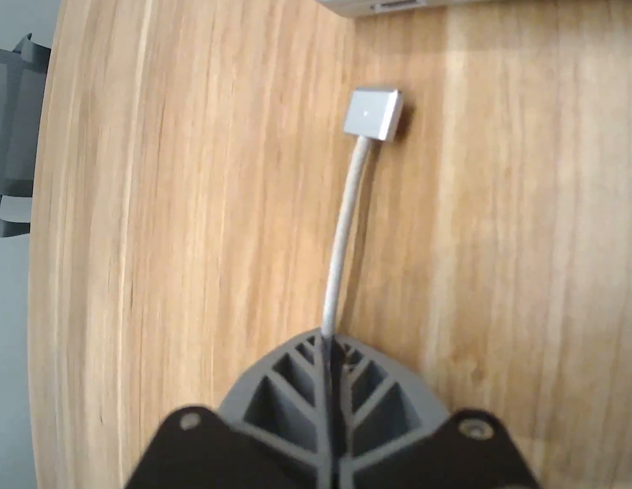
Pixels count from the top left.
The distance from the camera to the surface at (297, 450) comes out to 7 cm.
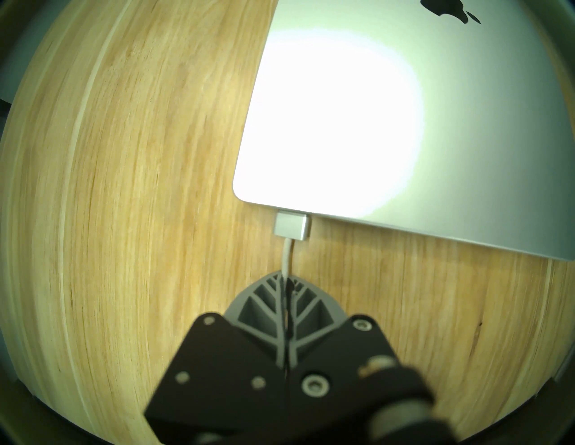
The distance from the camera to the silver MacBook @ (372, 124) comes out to 10 cm.
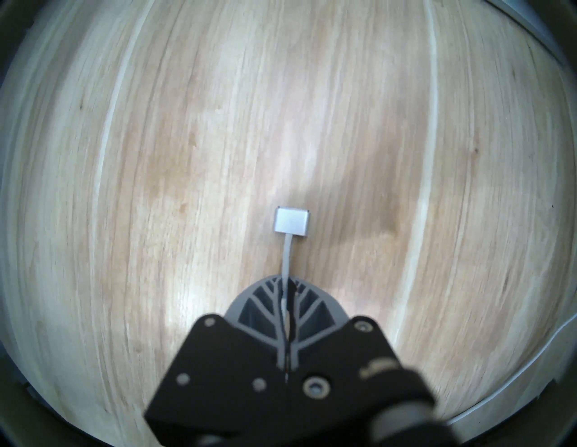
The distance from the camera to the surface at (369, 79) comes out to 11 cm.
